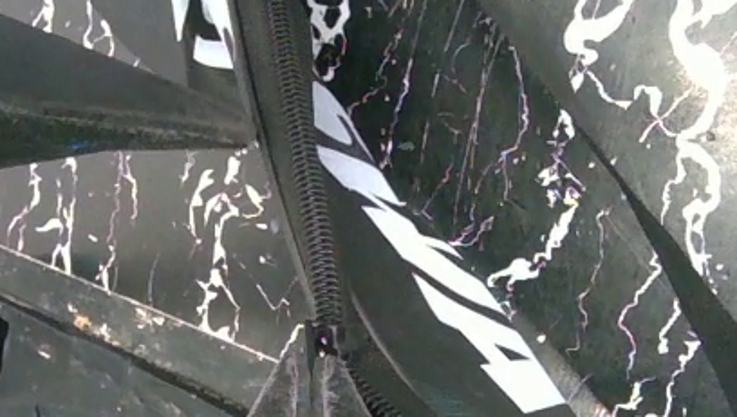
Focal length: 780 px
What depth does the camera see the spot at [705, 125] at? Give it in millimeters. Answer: 305 mm.
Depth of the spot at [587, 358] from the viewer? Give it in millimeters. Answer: 319 mm.
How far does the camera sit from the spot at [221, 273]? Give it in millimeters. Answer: 409 mm.
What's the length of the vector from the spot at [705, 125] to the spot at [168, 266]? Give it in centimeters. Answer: 27.4 cm.
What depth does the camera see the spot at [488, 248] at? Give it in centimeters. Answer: 34.2 cm.
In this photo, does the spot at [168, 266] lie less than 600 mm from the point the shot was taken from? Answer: Yes.
